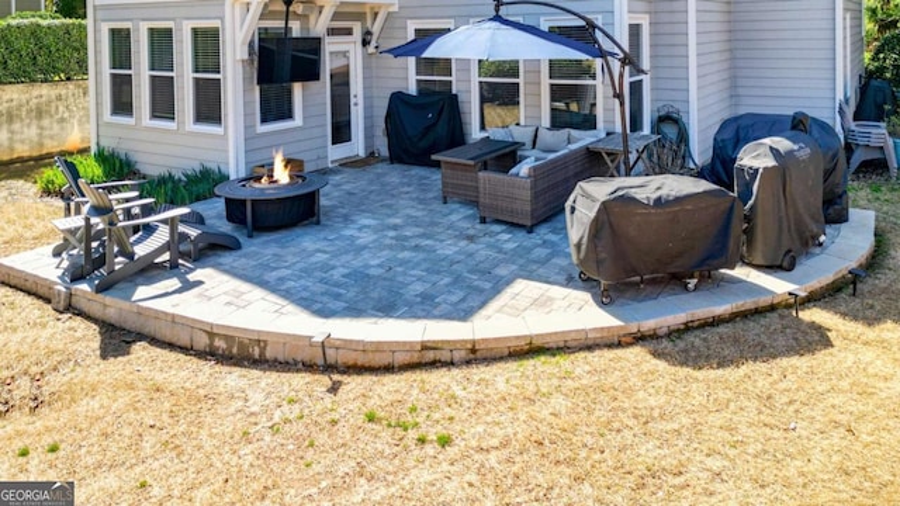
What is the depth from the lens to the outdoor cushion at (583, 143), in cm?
897.7
